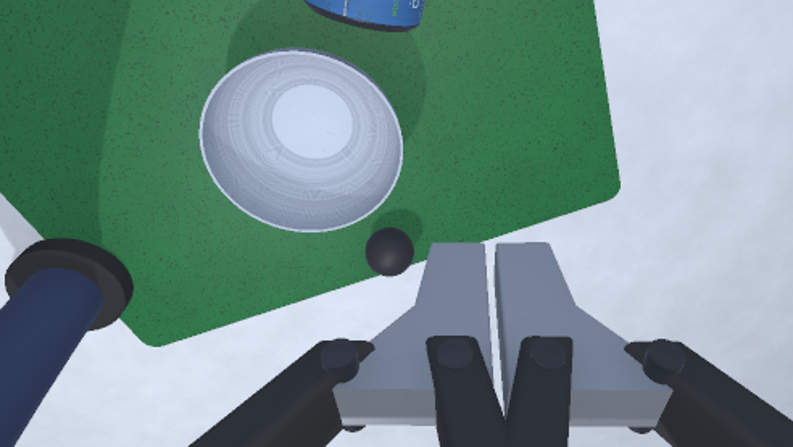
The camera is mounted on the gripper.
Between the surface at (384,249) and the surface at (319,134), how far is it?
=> 10.5 centimeters
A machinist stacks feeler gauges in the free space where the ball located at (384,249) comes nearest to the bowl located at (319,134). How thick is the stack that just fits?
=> 4.1 centimeters
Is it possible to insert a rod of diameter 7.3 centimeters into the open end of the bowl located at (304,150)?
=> Yes
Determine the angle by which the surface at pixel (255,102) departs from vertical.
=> 54°
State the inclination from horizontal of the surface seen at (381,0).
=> 15°
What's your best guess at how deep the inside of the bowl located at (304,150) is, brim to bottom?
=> 5.0 centimeters
